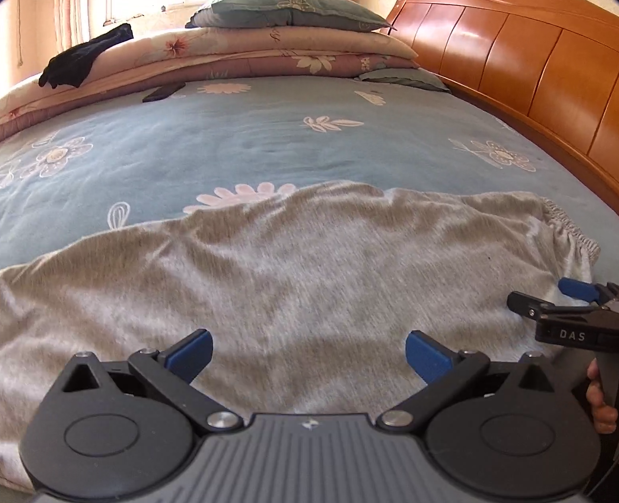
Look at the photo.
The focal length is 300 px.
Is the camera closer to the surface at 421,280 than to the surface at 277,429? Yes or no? No.
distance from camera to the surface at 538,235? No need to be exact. 11 inches.
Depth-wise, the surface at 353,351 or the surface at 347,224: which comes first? The surface at 353,351.
